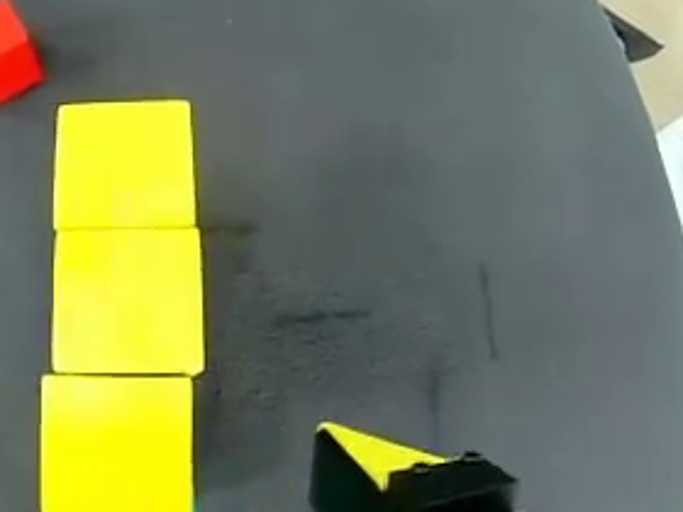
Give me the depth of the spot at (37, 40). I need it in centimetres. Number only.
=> 18.9
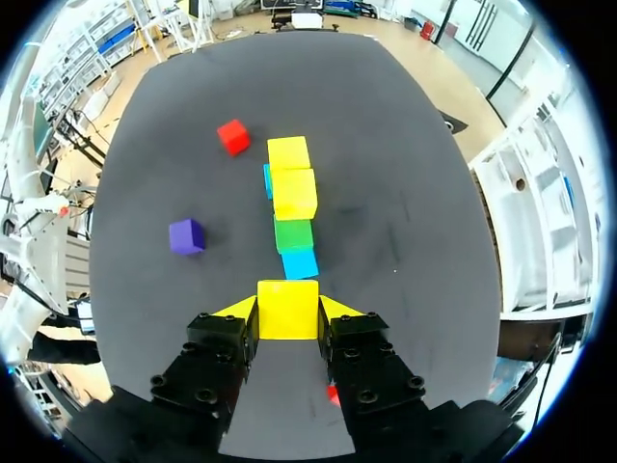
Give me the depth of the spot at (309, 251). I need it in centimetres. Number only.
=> 18.7
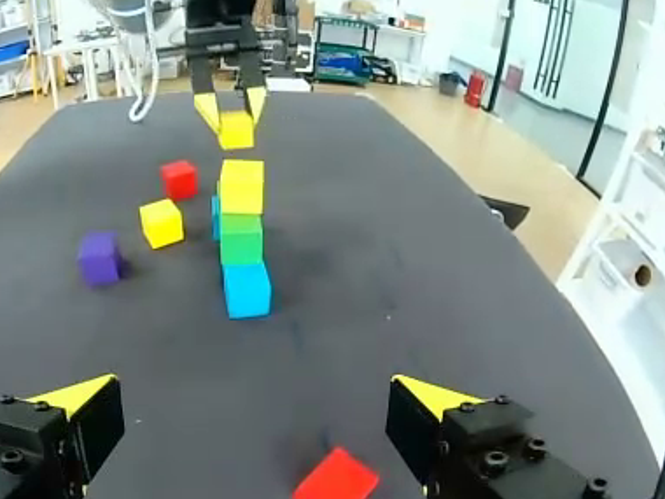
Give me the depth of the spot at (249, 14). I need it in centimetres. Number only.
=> 31.2
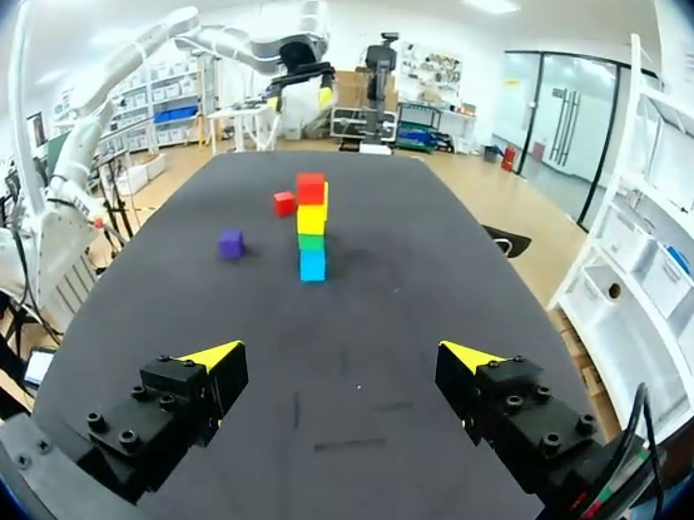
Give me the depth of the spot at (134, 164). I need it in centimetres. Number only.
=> 243.5
